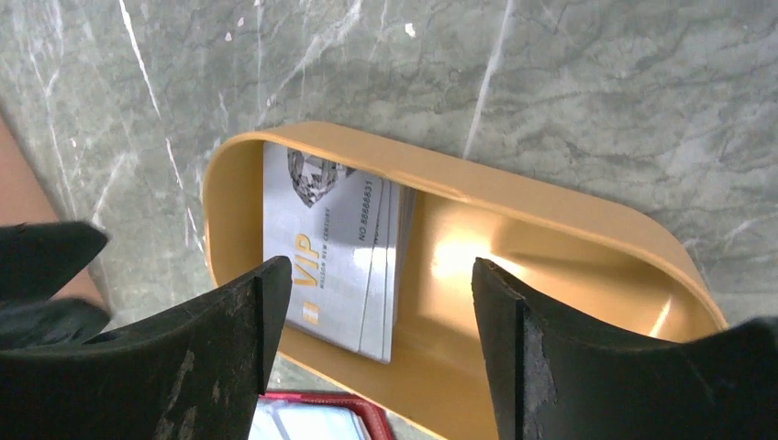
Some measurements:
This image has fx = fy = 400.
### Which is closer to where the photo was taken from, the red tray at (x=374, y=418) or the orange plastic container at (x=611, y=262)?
orange plastic container

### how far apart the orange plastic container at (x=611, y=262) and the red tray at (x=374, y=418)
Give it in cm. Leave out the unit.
16.1

